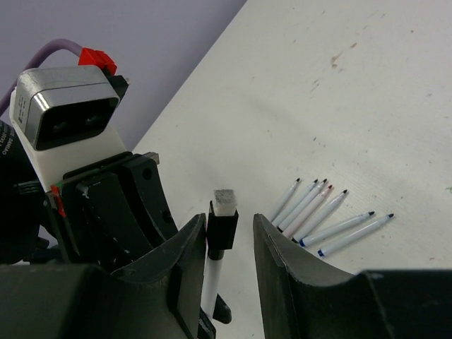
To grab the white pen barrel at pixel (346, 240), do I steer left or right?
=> It's right for the white pen barrel at pixel (346, 240).
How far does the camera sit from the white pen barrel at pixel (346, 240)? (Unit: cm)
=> 29.8 cm from the camera.
